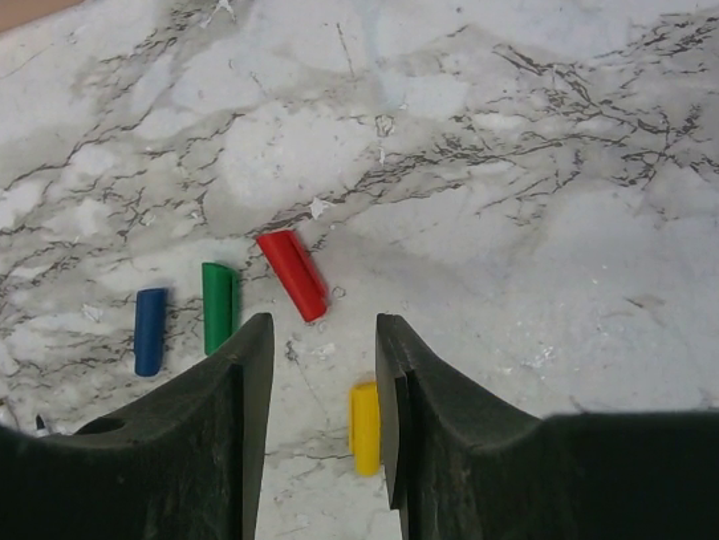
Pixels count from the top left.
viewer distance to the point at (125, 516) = 54 mm.
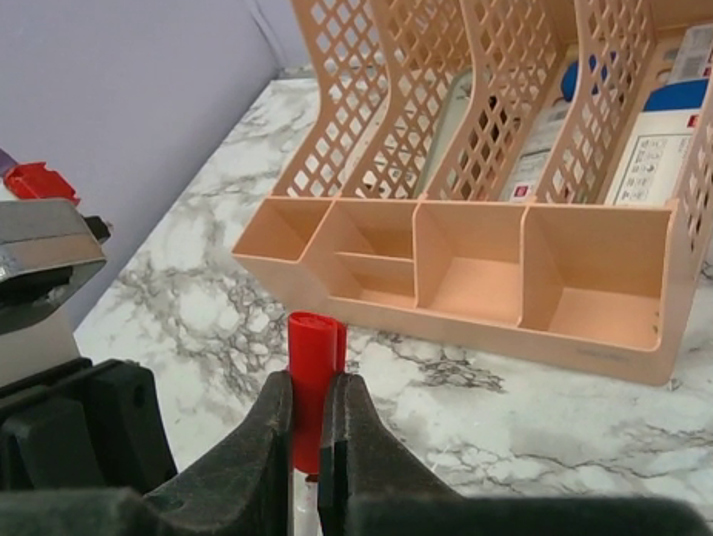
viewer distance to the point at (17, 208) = 162 mm.
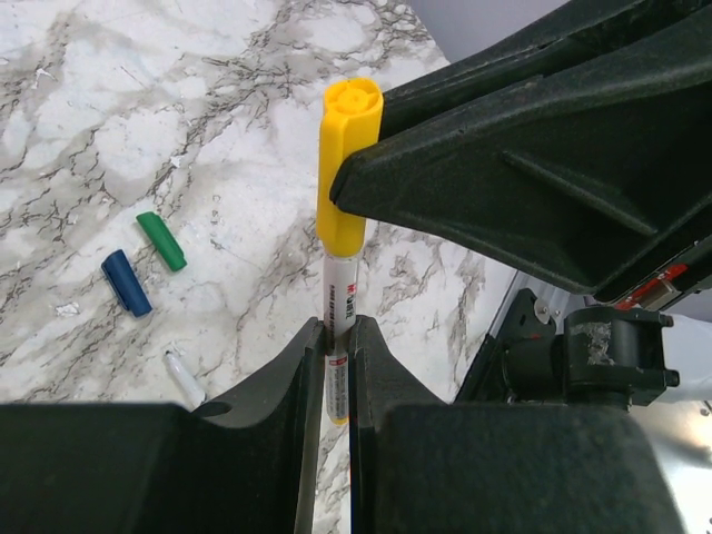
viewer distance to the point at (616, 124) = 93 mm.
